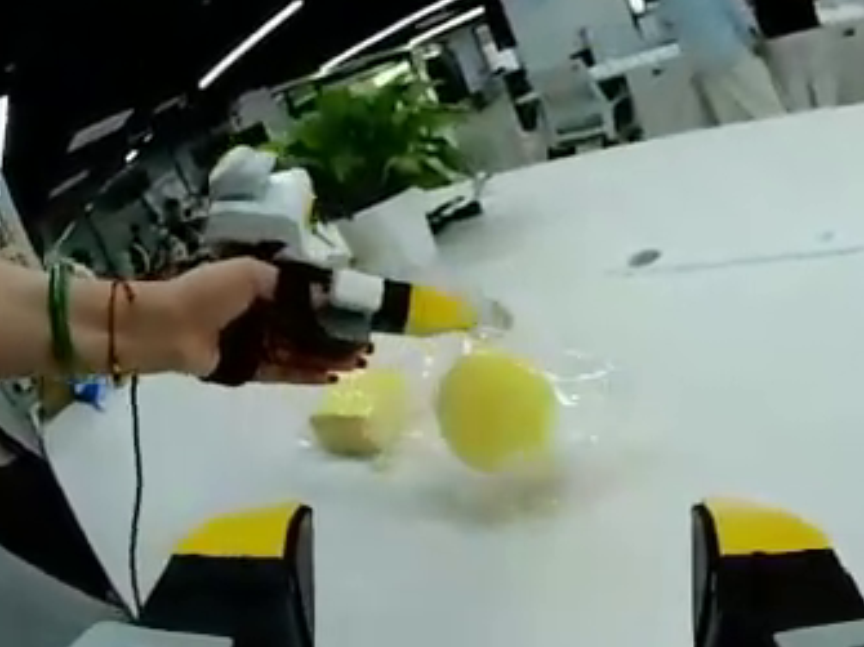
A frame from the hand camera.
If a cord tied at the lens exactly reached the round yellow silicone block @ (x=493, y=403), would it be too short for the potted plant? yes
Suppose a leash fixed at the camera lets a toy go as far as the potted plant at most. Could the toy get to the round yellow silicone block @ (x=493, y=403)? yes
